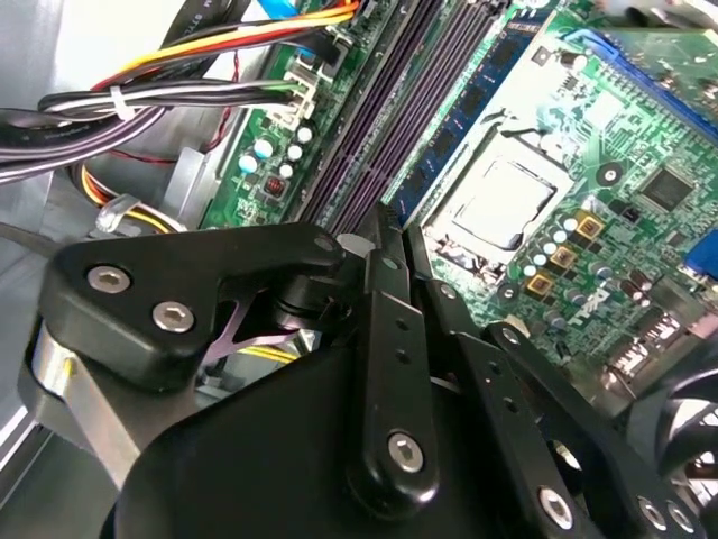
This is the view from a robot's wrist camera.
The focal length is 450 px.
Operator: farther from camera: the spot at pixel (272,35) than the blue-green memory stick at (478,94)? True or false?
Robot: False
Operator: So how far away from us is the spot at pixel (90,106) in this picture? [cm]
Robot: Around 13.1 cm
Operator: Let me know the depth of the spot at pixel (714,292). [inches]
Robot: Around 8.9 in
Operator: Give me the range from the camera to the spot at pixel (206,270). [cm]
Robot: Around 8.5 cm
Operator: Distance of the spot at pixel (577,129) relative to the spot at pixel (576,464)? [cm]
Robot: Around 15.2 cm
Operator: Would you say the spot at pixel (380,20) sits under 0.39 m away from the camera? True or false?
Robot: True
